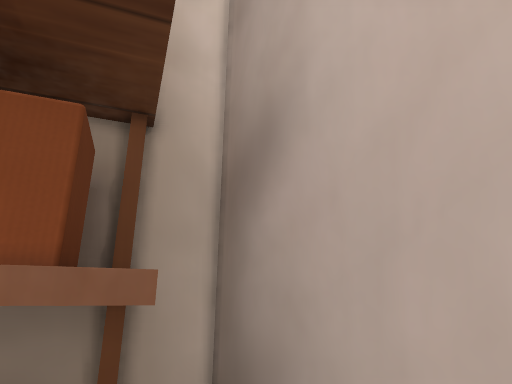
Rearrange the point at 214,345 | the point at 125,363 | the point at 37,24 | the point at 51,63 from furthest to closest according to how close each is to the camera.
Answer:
the point at 214,345, the point at 125,363, the point at 51,63, the point at 37,24

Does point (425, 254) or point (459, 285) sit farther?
point (425, 254)

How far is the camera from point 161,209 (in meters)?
0.932

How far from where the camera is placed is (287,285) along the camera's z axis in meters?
0.523

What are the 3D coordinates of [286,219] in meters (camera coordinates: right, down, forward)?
(0.050, 0.045, 0.553)

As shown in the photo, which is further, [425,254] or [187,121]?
[187,121]

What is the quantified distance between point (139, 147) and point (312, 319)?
64.7cm

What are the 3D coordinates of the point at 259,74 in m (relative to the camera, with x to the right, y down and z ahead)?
(0.008, -0.270, 0.775)

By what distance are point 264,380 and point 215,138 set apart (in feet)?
2.275

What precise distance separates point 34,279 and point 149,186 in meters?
0.689

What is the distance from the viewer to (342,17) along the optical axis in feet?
1.495

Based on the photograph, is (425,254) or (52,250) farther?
(52,250)

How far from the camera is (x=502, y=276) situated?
22.5 cm

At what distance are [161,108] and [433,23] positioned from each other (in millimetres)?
835

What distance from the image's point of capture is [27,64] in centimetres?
70.9

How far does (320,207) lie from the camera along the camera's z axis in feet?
1.495

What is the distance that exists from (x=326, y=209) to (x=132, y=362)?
66.9 centimetres

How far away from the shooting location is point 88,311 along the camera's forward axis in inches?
31.93

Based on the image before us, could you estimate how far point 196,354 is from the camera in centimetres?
87.1

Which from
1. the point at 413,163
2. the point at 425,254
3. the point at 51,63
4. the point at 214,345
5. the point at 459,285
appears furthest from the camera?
the point at 214,345

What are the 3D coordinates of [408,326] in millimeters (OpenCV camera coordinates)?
(133, 117, 294)

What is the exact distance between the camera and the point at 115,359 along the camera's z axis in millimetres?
746

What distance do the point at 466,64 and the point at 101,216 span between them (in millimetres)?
847
